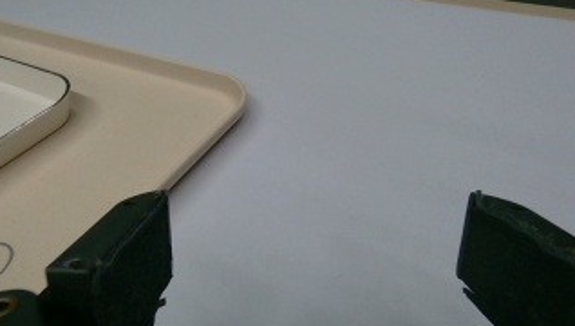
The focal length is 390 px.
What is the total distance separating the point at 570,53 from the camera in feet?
0.955

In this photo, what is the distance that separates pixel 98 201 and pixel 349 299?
132mm

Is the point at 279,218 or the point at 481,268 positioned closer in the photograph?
the point at 481,268

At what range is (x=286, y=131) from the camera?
0.779 ft

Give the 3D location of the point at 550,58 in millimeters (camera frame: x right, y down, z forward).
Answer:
(186, -73, 286)

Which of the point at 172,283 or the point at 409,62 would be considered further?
the point at 409,62

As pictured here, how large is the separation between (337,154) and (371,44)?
13.2 cm

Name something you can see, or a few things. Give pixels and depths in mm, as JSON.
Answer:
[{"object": "tray", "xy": [118, 136], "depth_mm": 234}]

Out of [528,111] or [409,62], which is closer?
[528,111]

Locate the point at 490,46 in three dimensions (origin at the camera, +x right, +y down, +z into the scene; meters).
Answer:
(0.152, -0.087, 0.303)

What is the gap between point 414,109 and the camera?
0.248m

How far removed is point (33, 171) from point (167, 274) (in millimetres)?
171

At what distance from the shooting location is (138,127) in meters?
0.239

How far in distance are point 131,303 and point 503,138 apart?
21.9cm

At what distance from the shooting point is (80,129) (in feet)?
0.789

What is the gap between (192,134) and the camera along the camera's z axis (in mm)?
232

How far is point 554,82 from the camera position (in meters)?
0.265

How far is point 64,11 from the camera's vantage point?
387mm
